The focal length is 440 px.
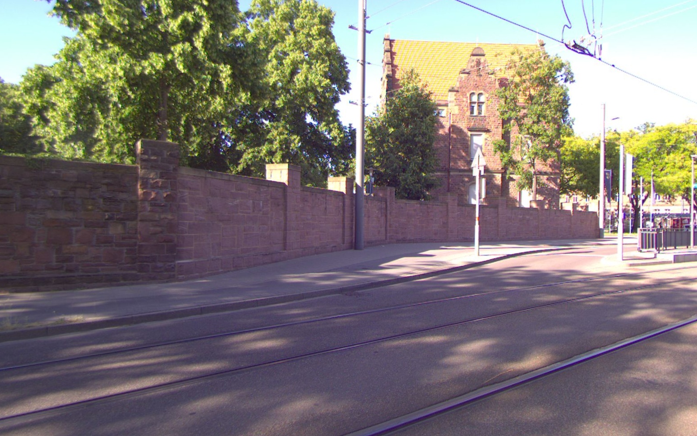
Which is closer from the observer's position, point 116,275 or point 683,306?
point 683,306

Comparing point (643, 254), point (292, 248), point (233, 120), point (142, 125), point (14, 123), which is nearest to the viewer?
point (292, 248)

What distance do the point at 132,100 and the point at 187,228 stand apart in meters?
10.4

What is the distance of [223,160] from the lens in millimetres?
37780

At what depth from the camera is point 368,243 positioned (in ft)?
59.8

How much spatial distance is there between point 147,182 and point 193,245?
5.37 feet

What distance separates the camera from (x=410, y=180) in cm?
2532

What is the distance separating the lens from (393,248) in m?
16.9

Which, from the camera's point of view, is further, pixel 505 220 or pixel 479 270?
pixel 505 220

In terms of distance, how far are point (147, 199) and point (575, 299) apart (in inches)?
337

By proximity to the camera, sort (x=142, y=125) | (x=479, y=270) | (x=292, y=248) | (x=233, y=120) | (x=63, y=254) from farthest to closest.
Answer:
(x=233, y=120) → (x=142, y=125) → (x=292, y=248) → (x=479, y=270) → (x=63, y=254)

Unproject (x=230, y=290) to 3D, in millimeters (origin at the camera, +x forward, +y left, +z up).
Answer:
(8084, 2140, -1261)

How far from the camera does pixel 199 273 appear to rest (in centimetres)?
976

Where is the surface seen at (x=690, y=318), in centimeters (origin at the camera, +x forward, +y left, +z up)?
(669, -531, -150)

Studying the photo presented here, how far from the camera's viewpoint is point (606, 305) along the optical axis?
24.7 ft

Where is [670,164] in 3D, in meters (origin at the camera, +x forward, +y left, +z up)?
(46.64, -34.89, 5.56)

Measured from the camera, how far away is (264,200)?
12139 millimetres

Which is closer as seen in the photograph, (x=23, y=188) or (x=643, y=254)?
(x=23, y=188)

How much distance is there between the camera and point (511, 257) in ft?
53.0

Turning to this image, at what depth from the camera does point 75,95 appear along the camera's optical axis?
15112 millimetres

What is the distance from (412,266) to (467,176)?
32.9m

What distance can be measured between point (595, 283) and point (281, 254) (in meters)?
8.15

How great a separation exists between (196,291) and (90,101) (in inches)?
417
